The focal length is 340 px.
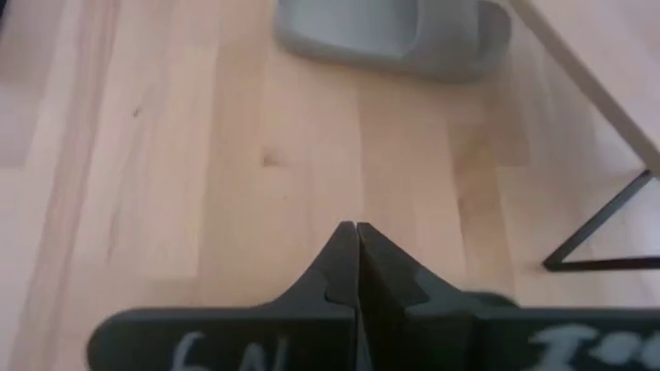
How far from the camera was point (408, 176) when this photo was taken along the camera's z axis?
0.328 meters

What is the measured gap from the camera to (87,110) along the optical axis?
29.3cm

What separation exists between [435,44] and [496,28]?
0.307 feet

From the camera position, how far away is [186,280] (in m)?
0.270

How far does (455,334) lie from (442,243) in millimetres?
292

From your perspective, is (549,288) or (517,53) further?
(517,53)

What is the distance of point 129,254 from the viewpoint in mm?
268

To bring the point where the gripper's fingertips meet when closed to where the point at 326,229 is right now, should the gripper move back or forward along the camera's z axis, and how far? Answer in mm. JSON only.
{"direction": "forward", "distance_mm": 191}

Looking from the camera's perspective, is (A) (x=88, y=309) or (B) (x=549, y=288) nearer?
(A) (x=88, y=309)

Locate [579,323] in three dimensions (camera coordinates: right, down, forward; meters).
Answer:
(0.026, 0.014, 0.035)

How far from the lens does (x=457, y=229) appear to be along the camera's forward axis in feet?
1.053

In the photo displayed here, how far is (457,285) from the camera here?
30.6cm

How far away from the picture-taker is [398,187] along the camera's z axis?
12.72 inches

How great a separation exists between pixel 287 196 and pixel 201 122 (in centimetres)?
10.5

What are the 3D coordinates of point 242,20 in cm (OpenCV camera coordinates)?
(-8.8, -17.0, 34.5)

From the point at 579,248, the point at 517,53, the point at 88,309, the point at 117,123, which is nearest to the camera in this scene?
the point at 88,309

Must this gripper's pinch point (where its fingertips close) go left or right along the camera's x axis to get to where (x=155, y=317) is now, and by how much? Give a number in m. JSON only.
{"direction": "left", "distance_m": 0.029}

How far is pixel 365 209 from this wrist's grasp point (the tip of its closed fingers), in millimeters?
204

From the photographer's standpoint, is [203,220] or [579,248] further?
[579,248]

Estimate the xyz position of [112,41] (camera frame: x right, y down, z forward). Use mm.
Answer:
(-204, -136, 315)

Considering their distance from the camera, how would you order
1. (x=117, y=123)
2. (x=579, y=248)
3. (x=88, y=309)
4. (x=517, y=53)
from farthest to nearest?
(x=517, y=53), (x=579, y=248), (x=117, y=123), (x=88, y=309)

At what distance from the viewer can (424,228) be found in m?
0.316

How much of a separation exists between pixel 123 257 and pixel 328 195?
0.176 metres

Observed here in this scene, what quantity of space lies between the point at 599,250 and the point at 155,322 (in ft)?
1.385

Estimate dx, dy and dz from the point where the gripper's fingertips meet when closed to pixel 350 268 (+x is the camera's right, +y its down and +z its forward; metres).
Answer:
(-0.006, 0.000, -0.035)

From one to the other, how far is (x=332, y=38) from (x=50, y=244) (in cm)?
30.3

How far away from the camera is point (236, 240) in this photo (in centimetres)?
28.5
